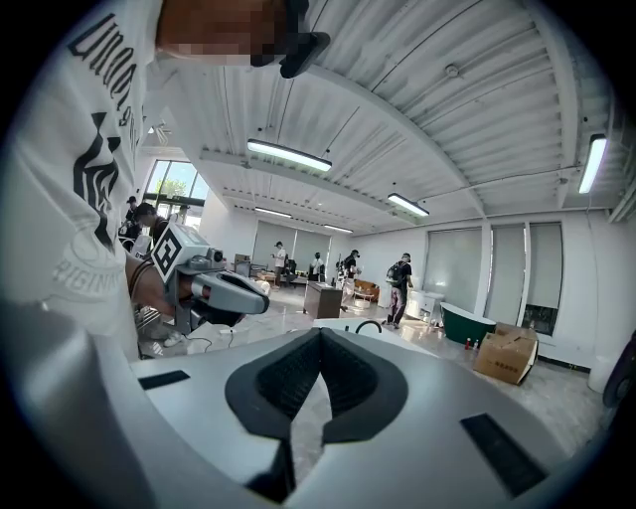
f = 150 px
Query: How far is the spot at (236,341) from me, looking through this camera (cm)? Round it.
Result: 169cm
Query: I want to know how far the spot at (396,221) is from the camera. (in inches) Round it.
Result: 181in
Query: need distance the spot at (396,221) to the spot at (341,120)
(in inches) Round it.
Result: 153in
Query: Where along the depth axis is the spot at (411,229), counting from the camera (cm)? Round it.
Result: 442cm
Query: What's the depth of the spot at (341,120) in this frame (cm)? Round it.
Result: 145cm
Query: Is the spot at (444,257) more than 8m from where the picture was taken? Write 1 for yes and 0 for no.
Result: 0
